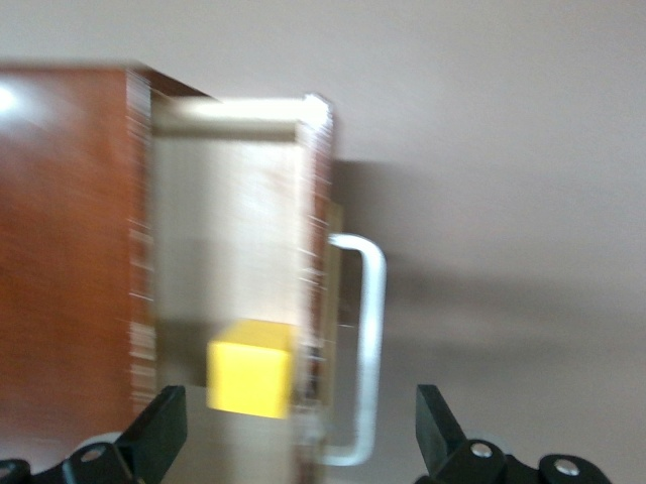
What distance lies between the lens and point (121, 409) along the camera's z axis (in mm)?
233

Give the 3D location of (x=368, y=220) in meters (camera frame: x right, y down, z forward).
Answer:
(0.043, -0.026, 0.397)

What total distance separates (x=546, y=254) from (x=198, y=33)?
412 mm

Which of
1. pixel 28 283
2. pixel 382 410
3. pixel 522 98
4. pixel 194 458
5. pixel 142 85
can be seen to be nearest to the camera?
pixel 142 85

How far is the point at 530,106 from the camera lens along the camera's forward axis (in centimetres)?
35.6

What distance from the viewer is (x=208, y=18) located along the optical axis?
1.294ft

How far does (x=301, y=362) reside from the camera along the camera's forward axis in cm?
24.4

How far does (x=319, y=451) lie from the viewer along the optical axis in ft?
0.836

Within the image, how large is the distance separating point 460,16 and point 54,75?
0.329m

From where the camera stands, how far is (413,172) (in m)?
0.383

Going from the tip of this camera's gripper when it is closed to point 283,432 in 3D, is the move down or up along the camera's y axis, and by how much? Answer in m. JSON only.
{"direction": "down", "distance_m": 0.076}

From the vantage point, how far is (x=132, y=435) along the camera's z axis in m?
0.116

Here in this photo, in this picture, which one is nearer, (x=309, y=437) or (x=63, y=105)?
(x=63, y=105)

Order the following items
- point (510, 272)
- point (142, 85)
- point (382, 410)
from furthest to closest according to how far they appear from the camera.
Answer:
point (382, 410), point (510, 272), point (142, 85)

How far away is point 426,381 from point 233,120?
324 millimetres

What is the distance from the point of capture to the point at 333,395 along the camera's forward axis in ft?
1.418

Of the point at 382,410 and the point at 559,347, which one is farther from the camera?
the point at 382,410

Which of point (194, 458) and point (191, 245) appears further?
point (194, 458)

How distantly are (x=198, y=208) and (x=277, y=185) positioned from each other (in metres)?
0.058

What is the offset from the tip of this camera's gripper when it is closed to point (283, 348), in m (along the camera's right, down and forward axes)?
(-0.017, 0.004, 0.089)

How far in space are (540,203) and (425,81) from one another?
15.9cm

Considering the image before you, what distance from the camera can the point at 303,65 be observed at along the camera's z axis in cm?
38.5

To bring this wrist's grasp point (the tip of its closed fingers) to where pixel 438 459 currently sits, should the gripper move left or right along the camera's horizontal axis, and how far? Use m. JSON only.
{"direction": "right", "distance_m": 0.044}

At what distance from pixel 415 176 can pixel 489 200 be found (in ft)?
0.241

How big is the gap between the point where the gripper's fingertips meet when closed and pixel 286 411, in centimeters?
10.7

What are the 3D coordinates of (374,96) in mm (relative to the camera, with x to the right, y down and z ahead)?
(47, -146, 378)

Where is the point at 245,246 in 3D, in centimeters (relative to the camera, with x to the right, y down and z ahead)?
(-5.9, 0.0, 28.6)
